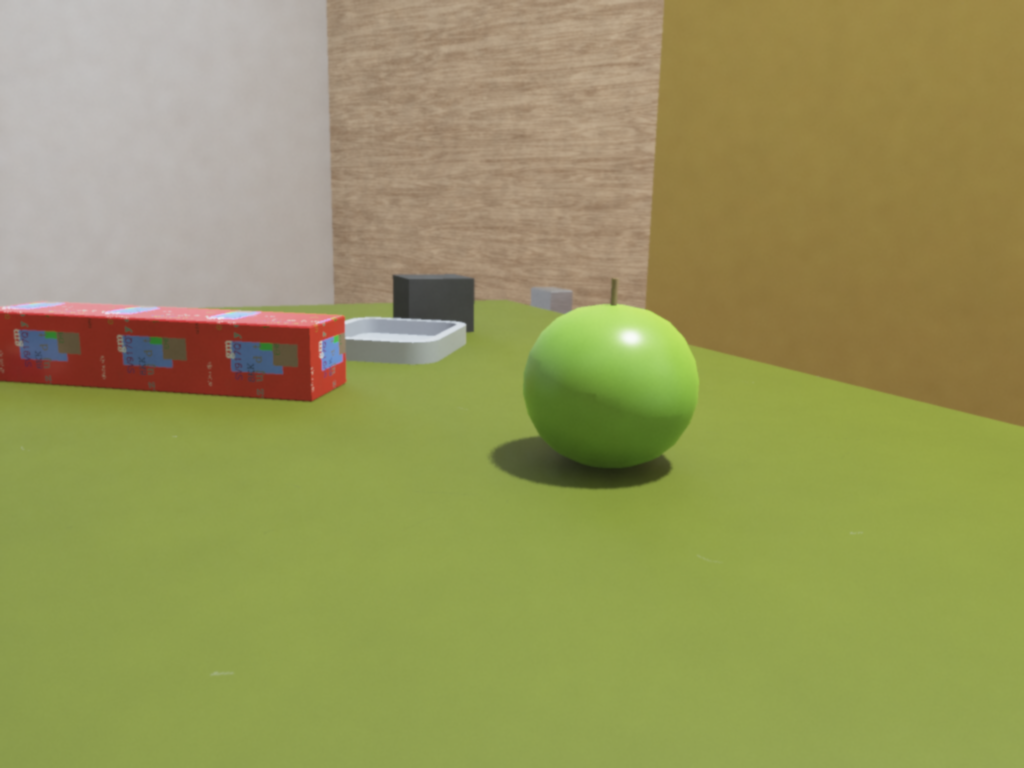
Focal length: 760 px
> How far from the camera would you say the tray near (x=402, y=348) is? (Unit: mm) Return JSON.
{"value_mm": 472}
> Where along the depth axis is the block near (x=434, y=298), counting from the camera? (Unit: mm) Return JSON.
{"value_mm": 593}
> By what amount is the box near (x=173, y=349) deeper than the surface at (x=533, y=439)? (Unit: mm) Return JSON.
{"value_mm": 60}
